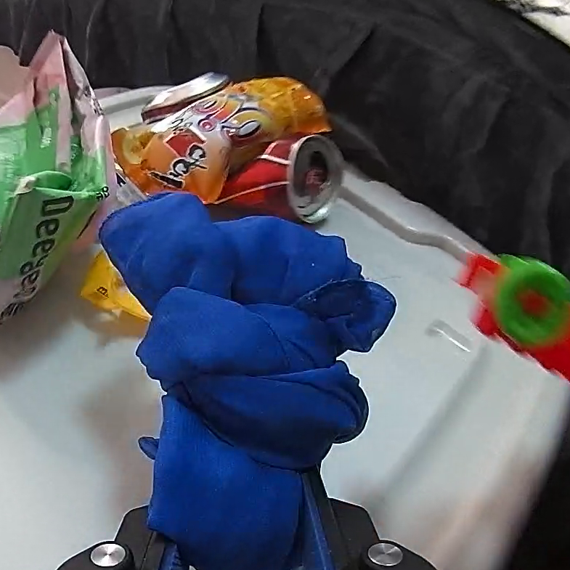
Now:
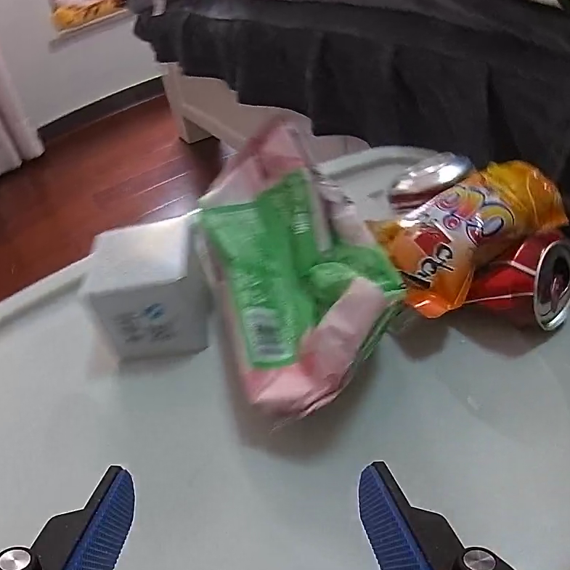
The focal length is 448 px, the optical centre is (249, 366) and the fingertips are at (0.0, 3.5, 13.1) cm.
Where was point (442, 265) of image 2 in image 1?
[195, 164]
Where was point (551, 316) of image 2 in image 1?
[311, 209]
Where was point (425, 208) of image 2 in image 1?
[180, 113]
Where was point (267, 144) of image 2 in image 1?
[44, 66]
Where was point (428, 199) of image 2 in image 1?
[184, 107]
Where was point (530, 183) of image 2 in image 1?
[291, 93]
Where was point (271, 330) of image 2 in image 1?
out of view
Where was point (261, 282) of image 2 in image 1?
out of view
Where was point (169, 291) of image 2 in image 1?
out of view
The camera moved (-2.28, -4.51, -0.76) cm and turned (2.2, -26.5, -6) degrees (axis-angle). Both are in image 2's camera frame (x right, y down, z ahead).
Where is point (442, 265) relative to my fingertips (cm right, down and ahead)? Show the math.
Match in image 1: (195, 164)
Lens distortion: too large to triangulate
Estimated depth ≈ 23.2 cm
Right of the camera ≈ 10.9 cm
Down from the camera ≈ -5.7 cm
From the fingertips = (right, down, depth) − fingertips = (10.9, -5.7, 23.2) − (0.0, 3.5, 13.1) = (10.9, -9.2, 10.1) cm
Would the fingertips close on that exact spot? no
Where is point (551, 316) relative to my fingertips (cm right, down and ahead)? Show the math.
Match in image 1: (311, 209)
Lens distortion: large, but it has little effect on this depth
Corrected for the turn = (311, 209) rotated by (-2.2, 26.5, 6) degrees = (573, 219)
Disparity in y = 219 − 316 = -97 px
Pixels from centre = 219 − 366 = -147 px
Depth = (focal length × move down − pixels from centre × move ahead) ÷ disparity = (448 × (-4.51) − (-147) × (-0.76)) ÷ (-97) = (-2020.48 − 111.72) ÷ (-97) = -2132.2 ÷ (-97) = 22.0 cm
Right of the camera ≈ 17.9 cm
Down from the camera ≈ -3.0 cm
From the fingertips = (right, down, depth) − fingertips = (17.9, -3.0, 22.0) − (0.0, 3.5, 13.1) = (17.9, -6.5, 8.9) cm
Would the fingertips close on that exact spot? no
